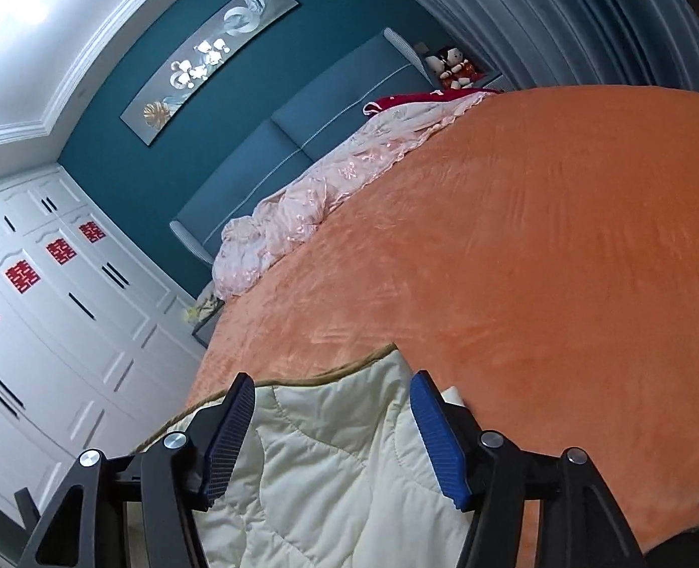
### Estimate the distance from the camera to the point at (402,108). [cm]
about 133.0cm

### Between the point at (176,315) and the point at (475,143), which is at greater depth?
the point at (176,315)

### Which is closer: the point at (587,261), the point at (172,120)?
the point at (587,261)

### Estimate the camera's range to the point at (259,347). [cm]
about 82.5cm

